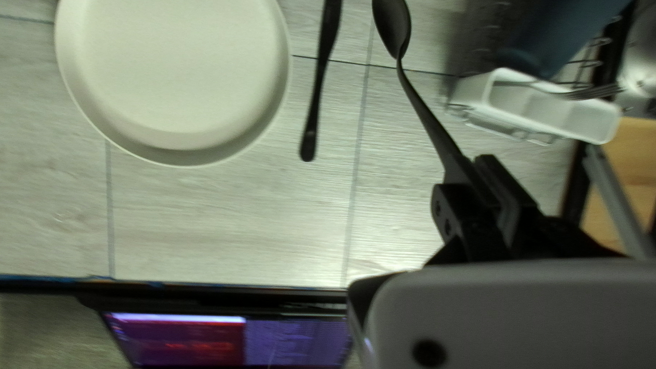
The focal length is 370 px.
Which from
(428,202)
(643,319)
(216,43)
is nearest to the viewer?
(643,319)

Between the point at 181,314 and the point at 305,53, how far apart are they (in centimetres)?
37.5

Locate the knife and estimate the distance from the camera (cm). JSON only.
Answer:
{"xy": [319, 89], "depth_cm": 45.9}

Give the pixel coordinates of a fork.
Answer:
(594, 91)

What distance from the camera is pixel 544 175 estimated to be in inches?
20.68

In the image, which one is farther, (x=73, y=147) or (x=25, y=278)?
(x=25, y=278)

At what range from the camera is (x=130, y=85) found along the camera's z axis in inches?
16.95

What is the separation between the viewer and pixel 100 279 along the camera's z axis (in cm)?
48.4

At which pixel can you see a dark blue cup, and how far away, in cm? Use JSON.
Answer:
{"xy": [554, 34], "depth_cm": 37.9}

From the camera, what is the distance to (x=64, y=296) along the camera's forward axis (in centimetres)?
52.3

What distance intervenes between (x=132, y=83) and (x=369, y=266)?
38.5cm

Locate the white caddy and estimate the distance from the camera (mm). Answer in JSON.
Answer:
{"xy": [540, 117], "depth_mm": 408}

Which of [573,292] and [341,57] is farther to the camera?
[341,57]

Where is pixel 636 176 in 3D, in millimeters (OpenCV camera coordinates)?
(464, -9, 547)

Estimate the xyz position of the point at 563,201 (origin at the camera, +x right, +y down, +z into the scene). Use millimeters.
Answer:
(350, 28, 537)

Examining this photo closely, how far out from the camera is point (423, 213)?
0.515m

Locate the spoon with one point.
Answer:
(427,112)

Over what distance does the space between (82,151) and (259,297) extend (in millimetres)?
292

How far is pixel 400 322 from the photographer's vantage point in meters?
0.074

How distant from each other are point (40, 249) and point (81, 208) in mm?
76

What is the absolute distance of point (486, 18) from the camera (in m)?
0.464

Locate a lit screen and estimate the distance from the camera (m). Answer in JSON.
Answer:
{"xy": [232, 338], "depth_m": 0.553}

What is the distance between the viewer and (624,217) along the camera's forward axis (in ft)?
1.485
